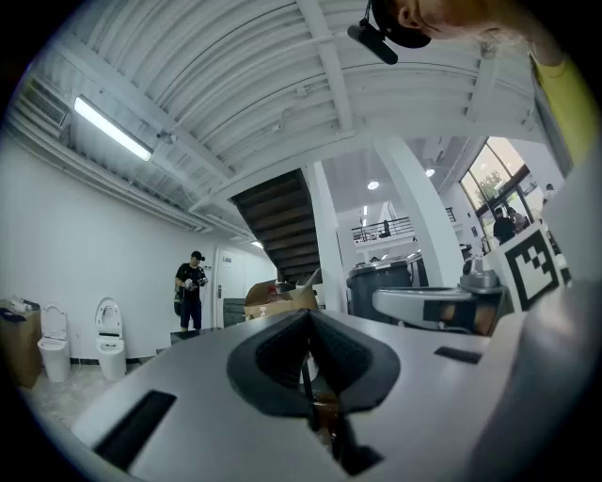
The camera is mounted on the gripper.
From the camera, how far is the distant dark staircase @ (277,221)?

8.0 ft

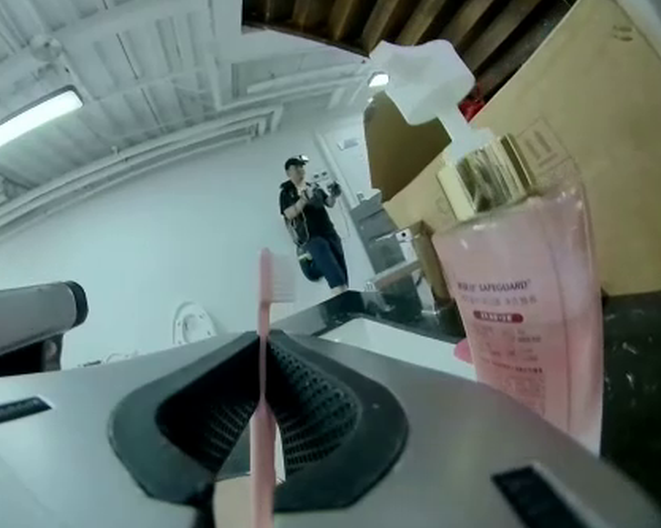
From the camera, how far is the point at (122,148)?

5.7 ft

